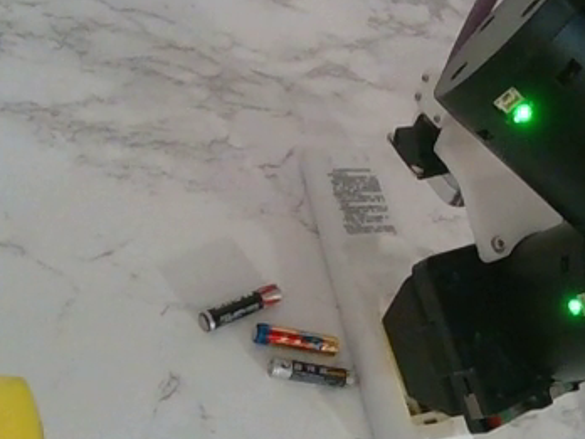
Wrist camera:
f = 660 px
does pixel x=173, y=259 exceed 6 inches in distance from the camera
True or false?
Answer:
true
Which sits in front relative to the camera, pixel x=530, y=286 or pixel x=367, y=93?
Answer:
pixel x=530, y=286
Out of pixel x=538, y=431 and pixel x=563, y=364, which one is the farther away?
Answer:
pixel x=538, y=431
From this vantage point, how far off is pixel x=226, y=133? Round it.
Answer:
15 inches
